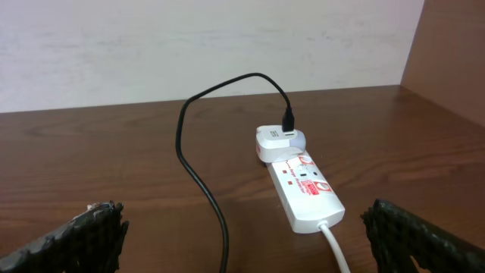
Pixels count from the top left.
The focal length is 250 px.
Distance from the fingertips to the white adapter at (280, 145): 25 centimeters.
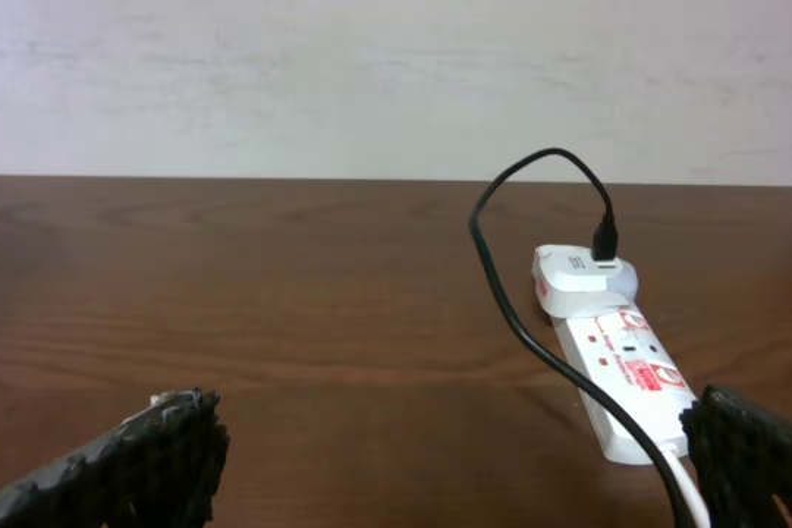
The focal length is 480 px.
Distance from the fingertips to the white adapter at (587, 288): 26 centimeters.
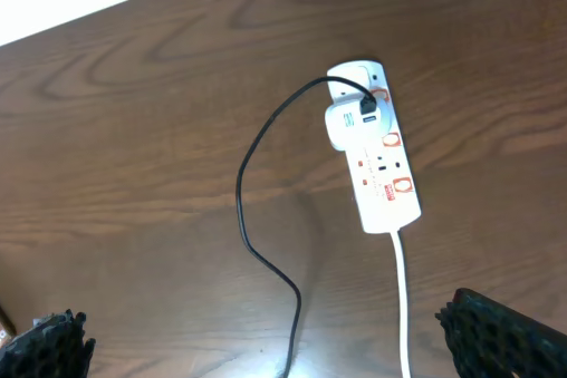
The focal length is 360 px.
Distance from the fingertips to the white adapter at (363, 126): 34 centimeters.
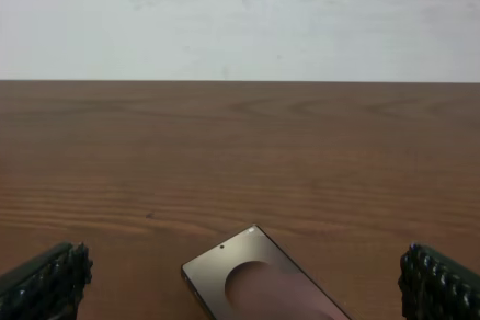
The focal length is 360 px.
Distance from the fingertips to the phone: 18 centimeters.
